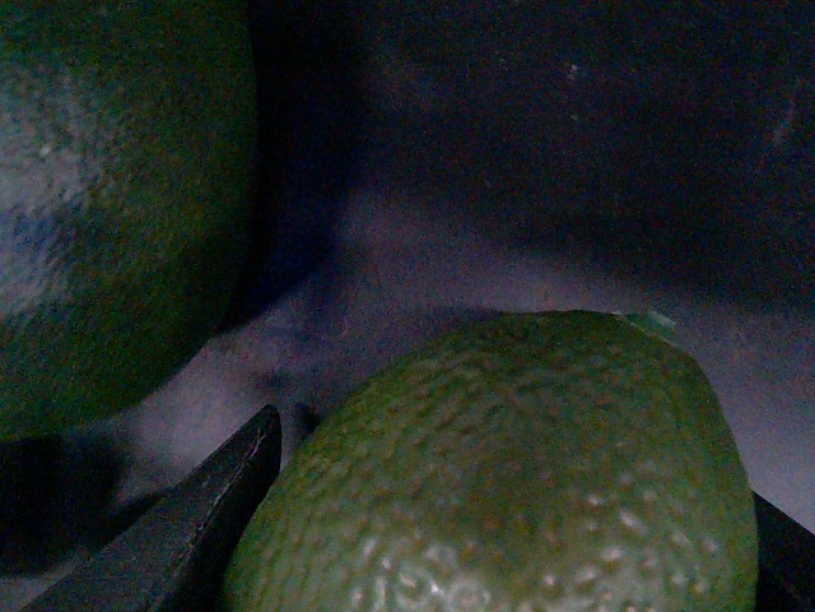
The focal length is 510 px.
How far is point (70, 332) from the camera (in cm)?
7.0
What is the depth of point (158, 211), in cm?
7.2
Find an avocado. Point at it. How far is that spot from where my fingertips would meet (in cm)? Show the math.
Where the fingertips would meet: at (447, 426), depth: about 10.0 cm
Avocado: at (535, 435), depth: about 5.6 cm
Forward = object depth - fingertip depth = 5.6 - 10.0 = -4.4 cm
Right of the fingertips: about 0.6 cm
Down from the fingertips: about -0.9 cm
Total distance = sqrt(forward^2 + right^2 + down^2) = sqrt((-4.4)^2 + 0.6^2 + (-0.9)^2) = 4.5 cm
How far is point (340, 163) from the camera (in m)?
0.11
